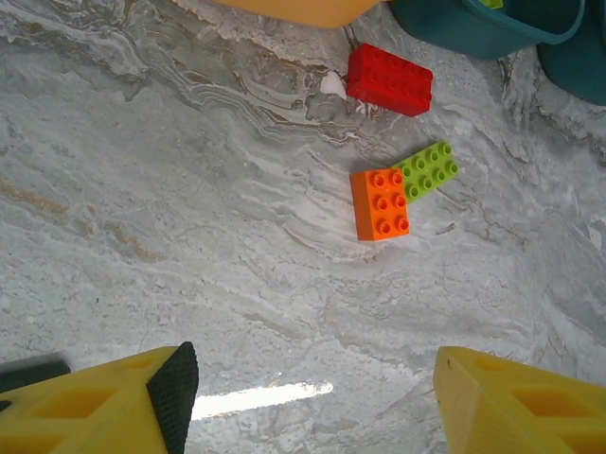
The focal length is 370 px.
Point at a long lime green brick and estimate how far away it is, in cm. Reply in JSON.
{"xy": [428, 169], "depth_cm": 28.8}
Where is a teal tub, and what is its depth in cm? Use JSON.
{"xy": [470, 28], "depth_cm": 26.6}
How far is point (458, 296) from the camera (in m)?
0.313
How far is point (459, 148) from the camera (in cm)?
31.9
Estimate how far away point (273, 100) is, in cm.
24.0
